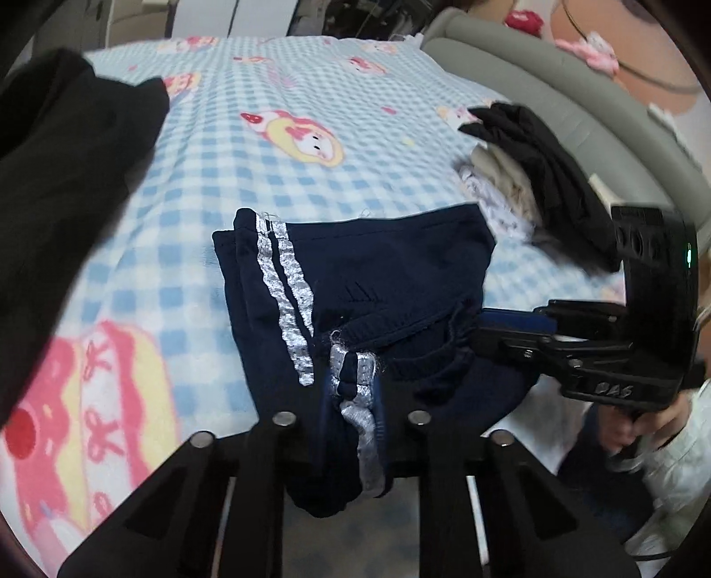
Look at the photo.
Euclidean pixel x=165, y=214–the blue checked blanket seen at x=276, y=177:
0.097 m
d(pixel x=345, y=158, pixel x=381, y=379):
0.248 m
the blue checked blanket seen at x=276, y=177 to pixel x=250, y=362 depth separation:
0.092 m
camera-to-pixel x=200, y=401 distance:
0.098 m
real distance pixel x=200, y=401 to pixel x=250, y=362:
0.030 m
pixel x=165, y=214 observed depth:
0.143 m
range to pixel x=156, y=435:
0.079 m
